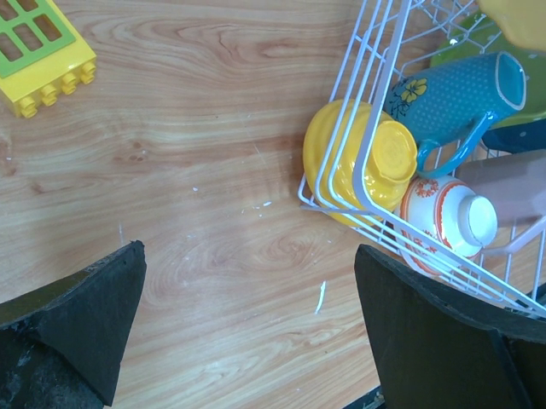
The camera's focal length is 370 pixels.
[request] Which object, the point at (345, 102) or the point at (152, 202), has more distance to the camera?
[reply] the point at (345, 102)
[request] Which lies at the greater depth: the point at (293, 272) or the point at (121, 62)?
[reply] the point at (293, 272)
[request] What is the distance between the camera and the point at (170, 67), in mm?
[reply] 309 mm
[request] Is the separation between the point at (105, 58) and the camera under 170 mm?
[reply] nope
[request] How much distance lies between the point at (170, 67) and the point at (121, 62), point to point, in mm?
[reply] 40 mm
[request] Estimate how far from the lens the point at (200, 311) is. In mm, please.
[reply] 297 mm
